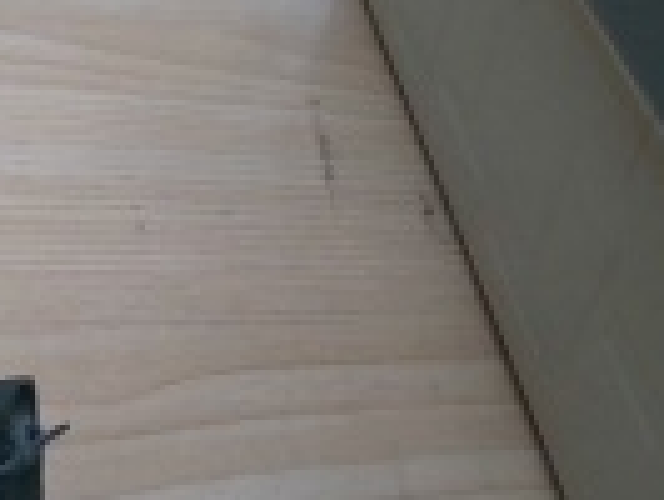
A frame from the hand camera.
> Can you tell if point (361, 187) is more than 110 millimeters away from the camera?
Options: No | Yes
Yes
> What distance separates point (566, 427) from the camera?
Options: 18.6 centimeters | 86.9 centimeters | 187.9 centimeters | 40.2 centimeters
18.6 centimeters
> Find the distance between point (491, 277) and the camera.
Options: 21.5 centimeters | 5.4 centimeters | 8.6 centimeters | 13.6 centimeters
21.5 centimeters
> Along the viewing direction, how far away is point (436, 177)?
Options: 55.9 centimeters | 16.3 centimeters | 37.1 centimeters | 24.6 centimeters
24.6 centimeters
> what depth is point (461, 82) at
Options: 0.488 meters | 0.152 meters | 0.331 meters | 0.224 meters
0.224 meters
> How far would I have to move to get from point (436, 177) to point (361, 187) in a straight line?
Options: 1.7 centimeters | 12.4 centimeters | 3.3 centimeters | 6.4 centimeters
1.7 centimeters
